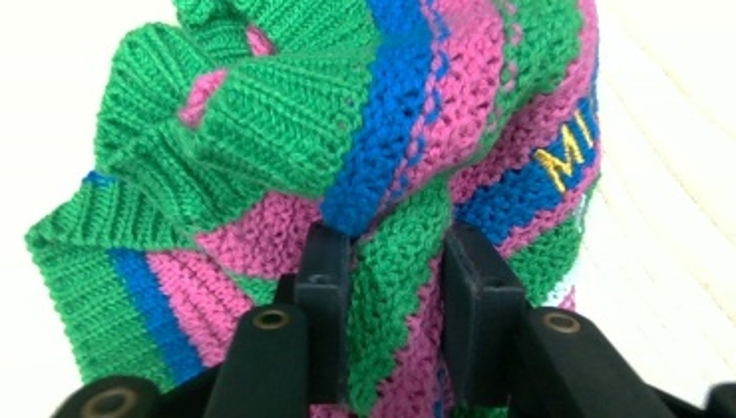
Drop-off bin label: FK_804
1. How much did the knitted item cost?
I can't tell its price from the photo.
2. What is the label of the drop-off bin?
FK_804
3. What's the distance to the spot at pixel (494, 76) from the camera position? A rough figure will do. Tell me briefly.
About 74 mm.
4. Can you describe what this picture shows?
A black two-fingered gripper is holding a crumpled green, pink and blue striped knit item with yellow lettering over a pale surface.
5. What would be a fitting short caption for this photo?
Gripper holding a striped knit
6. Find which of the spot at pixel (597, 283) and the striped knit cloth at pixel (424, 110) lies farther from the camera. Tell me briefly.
Farther: the spot at pixel (597, 283)
